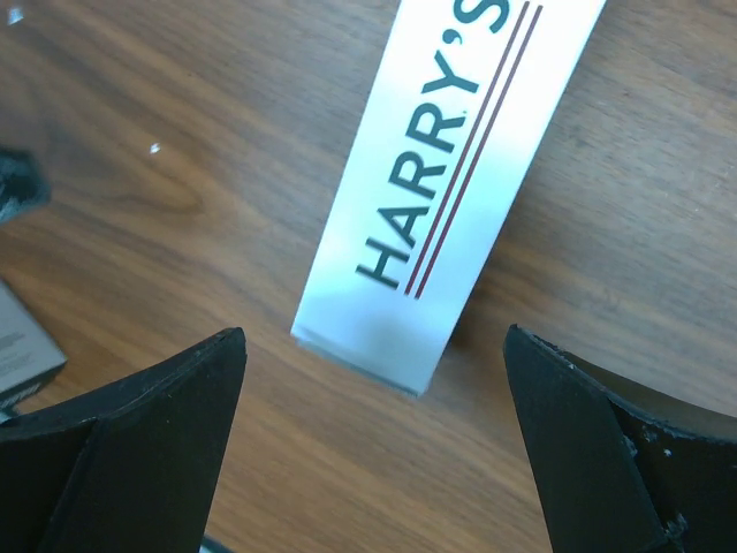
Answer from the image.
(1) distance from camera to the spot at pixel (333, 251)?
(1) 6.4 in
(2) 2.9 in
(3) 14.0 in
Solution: (1) 6.4 in
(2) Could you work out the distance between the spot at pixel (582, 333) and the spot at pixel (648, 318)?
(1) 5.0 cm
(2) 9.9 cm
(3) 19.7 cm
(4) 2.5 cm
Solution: (4) 2.5 cm
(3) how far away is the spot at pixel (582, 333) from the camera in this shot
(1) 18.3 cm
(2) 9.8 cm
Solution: (1) 18.3 cm
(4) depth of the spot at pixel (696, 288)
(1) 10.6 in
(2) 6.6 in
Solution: (2) 6.6 in
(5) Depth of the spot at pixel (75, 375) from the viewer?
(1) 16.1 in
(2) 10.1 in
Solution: (2) 10.1 in
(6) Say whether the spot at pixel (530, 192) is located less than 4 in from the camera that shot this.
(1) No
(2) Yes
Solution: (1) No
